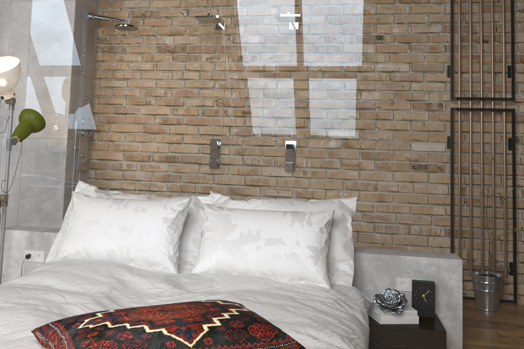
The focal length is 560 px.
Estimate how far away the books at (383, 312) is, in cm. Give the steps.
Opposite edges: (369, 309), (416, 310)
Physical size ≈ 24.7 cm
Size in pixels = sqrt((416 - 369)^2 + (310 - 309)^2) = 47 px
Depth = focal length * physical size / size in pixels = 560 * 24.7 / 47 = 294.3 cm
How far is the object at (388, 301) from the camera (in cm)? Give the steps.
Opposite edges: (373, 301), (407, 301)
Physical size ≈ 17.5 cm
Size in pixels = 407 - 373 = 34 px
Depth = focal length * physical size / size in pixels = 560 * 17.5 / 34 = 288.2 cm
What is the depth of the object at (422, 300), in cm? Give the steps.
Opposite edges: (423, 280), (423, 316)
Physical size ≈ 19.6 cm
Size in pixels = 316 - 280 = 36 px
Depth = focal length * physical size / size in pixels = 560 * 19.6 / 36 = 304.9 cm
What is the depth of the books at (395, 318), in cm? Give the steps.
Opposite edges: (368, 313), (418, 318)
Physical size ≈ 26.3 cm
Size in pixels = sqrt((418 - 368)^2 + (318 - 313)^2) = 50 px
Depth = focal length * physical size / size in pixels = 560 * 26.3 / 50 = 294.6 cm
